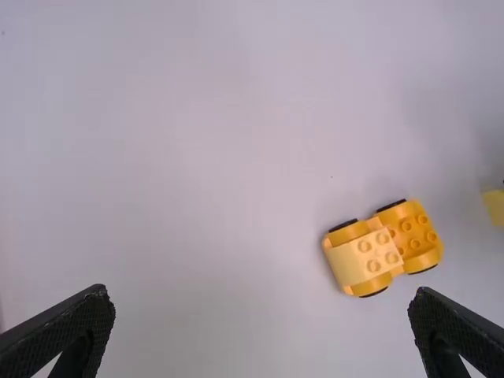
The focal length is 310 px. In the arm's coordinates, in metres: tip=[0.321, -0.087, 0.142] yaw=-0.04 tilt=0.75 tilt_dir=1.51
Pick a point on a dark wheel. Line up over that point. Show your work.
Dark wheel: at (343, 224)
Spot straight below the gripper: (256, 290)
Error right in the picture ≈ 0.075 m
Error up in the picture ≈ 0.054 m
Picture right, in the arm's axes = (cos(yaw), sin(yaw)) = (cos(-0.04), sin(-0.04)) = (0.999, -0.040)
Picture up, in the arm's axes = (-sin(yaw), cos(yaw)) = (0.040, 0.999)
Move = error right × picture right + error up × picture up = 0.075 × (0.999, -0.040) + 0.054 × (0.040, 0.999) = (0.077, 0.051) m
New position = tip + move = (0.321, -0.087) + (0.077, 0.051) = (0.398, -0.036) m
Length of the move = √(0.077² + 0.051²) = 0.092 m
Lined up already (within 0.02 m)? 0.092 ≥ 0.02, so no
